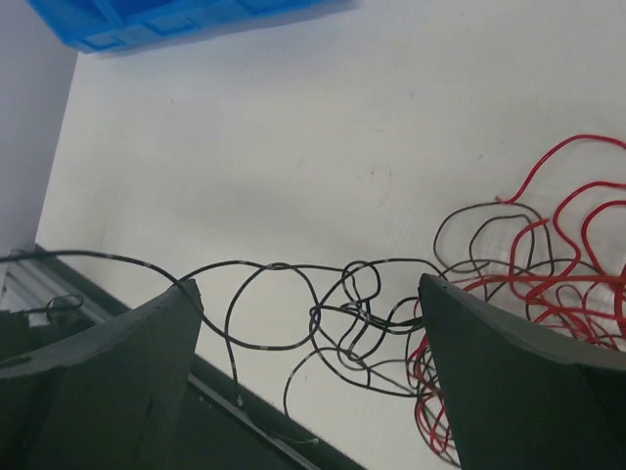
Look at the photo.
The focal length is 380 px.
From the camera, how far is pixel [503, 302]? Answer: Roughly 26.1 cm.
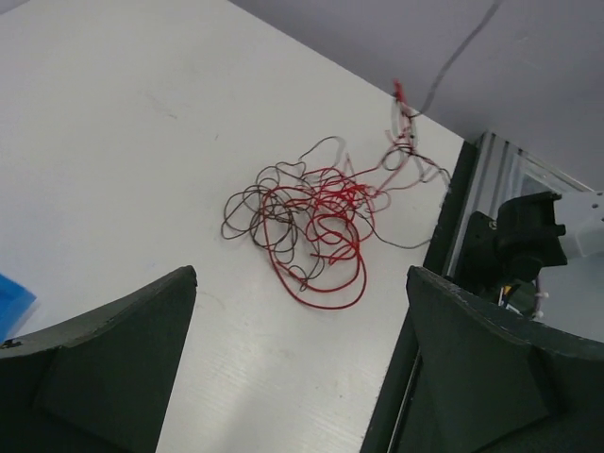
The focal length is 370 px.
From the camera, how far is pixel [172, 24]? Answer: Roughly 61.2 cm.
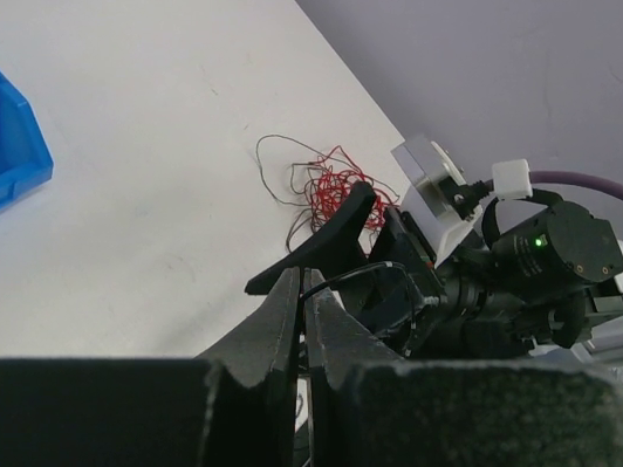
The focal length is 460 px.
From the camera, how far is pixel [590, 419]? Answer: Roughly 3.1 cm.
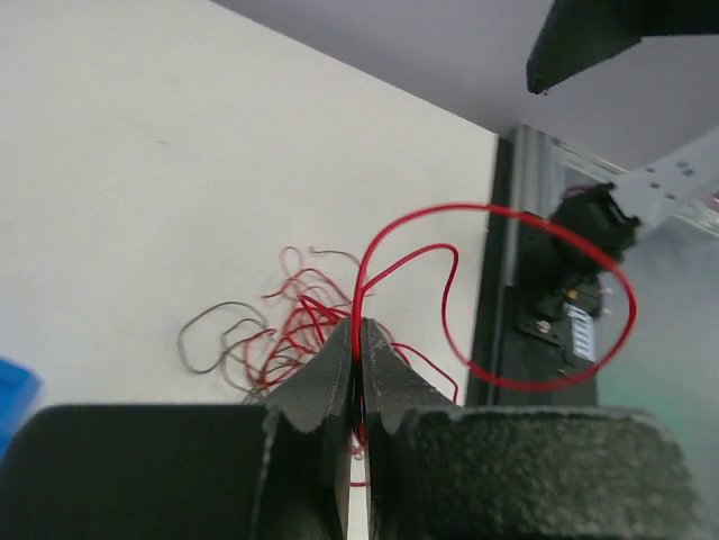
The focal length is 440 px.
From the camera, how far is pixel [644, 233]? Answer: Roughly 45.9 cm.
